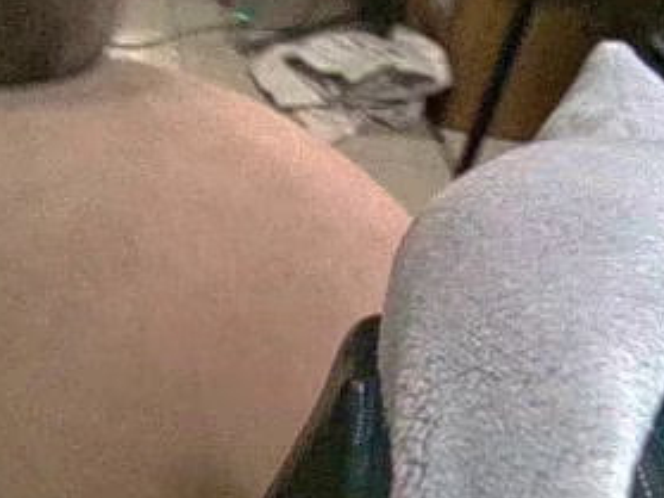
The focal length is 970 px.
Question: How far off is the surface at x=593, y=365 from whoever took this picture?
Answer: The distance between the lens and the surface at x=593, y=365 is 6.6 cm.

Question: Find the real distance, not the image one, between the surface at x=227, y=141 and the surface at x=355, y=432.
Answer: The estimated distance from the surface at x=355, y=432 to the surface at x=227, y=141 is 64.8 cm.

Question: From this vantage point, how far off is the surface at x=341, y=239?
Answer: From where the picture was taken, the surface at x=341, y=239 is about 62.8 cm away.

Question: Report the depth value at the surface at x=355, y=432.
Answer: Measured from the camera, the surface at x=355, y=432 is 6.9 cm away.

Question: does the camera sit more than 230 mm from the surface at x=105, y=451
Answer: yes

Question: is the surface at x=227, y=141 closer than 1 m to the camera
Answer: yes

